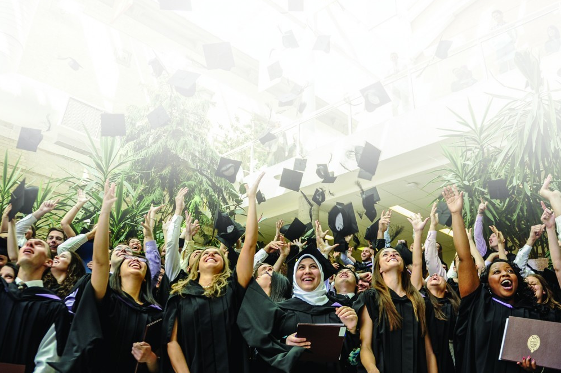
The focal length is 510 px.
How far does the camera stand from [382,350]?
9.13ft

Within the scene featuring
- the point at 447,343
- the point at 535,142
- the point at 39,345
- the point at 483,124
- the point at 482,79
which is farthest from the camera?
the point at 482,79

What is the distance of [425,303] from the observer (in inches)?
116

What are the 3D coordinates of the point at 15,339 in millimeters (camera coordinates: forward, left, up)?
(2410, 1256, -725)

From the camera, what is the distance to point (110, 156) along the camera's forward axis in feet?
18.1

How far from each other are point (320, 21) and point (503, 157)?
9.82 metres

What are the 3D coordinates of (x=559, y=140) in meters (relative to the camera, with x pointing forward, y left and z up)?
(4.19, -2.29, 0.37)

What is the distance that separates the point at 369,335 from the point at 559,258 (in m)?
1.09

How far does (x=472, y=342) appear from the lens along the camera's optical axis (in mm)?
2773

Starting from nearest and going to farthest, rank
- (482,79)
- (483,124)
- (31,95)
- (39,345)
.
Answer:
(39,345) < (483,124) < (482,79) < (31,95)

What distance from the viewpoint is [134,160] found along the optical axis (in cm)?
619

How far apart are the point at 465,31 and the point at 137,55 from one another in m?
7.78

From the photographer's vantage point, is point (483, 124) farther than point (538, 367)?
Yes

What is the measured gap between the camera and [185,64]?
13093mm

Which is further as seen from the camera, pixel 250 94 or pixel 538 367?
pixel 250 94

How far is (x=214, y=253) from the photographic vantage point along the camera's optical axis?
9.12ft

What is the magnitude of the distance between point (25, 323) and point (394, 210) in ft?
22.1

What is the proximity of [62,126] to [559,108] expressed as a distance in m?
8.53

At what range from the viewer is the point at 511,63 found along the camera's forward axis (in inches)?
235

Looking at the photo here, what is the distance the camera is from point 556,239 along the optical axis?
2.77 m

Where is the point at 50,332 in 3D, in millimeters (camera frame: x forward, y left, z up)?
(2419, 1094, -695)

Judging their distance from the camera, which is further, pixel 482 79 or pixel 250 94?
pixel 250 94

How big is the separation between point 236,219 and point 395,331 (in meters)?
6.71
